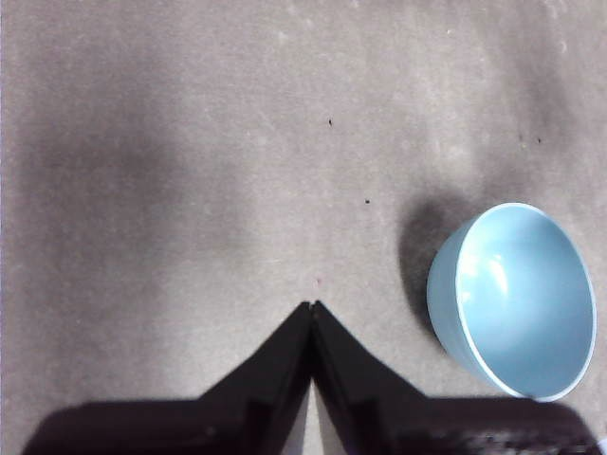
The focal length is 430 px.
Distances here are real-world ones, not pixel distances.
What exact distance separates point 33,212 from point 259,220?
0.374 feet

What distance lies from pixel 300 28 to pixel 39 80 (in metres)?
0.167

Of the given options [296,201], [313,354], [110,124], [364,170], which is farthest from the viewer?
[364,170]

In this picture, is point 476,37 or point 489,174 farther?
point 476,37

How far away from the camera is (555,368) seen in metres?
0.270

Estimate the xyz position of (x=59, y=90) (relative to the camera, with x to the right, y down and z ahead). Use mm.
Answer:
(-132, -72, 227)

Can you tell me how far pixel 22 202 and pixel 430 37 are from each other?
12.41 inches

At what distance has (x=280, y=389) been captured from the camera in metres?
0.082

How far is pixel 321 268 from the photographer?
0.882 ft

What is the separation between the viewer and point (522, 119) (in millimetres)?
385

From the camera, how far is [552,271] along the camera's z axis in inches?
11.87

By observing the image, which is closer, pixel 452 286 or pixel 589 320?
pixel 452 286

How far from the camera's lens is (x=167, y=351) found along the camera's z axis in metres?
0.221

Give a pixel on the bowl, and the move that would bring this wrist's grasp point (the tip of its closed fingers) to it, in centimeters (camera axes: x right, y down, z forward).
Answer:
(516,300), offset (15.0, 2.3, 19.3)

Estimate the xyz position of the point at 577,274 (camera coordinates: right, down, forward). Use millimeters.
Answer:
(179, 31, 291)

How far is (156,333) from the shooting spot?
220 mm

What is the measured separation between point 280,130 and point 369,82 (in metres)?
0.087

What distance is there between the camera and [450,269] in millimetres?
252
